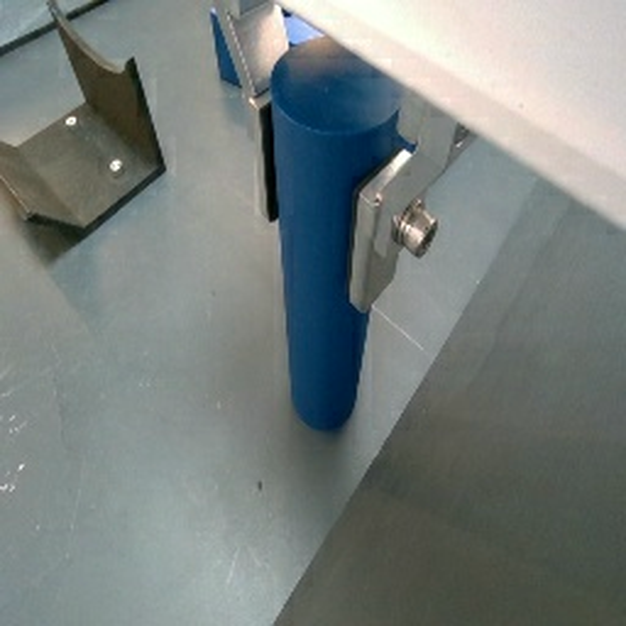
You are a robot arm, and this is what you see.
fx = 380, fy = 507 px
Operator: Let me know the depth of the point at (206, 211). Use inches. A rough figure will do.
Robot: 12 inches
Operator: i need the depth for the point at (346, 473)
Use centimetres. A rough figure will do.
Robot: 21 centimetres
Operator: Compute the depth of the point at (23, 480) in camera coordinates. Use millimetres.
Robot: 213 millimetres
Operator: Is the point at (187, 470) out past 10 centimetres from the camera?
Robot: yes
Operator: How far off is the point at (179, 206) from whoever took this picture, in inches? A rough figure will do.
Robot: 12 inches
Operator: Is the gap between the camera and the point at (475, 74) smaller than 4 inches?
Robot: yes
